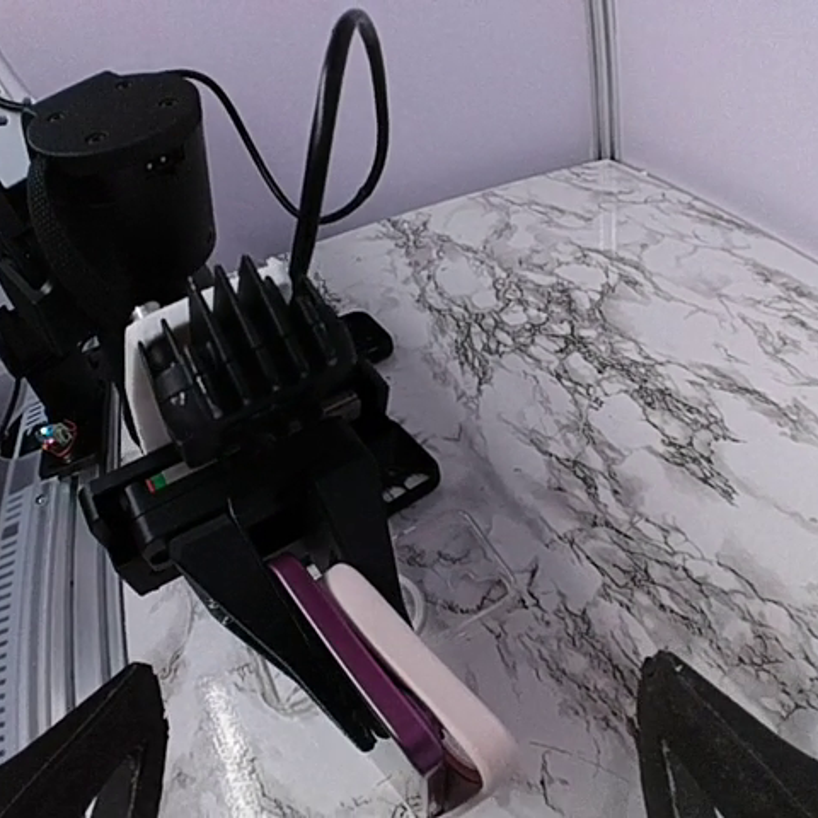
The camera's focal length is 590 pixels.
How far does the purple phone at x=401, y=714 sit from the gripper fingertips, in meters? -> 0.032 m
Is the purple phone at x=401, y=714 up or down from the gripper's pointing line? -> down
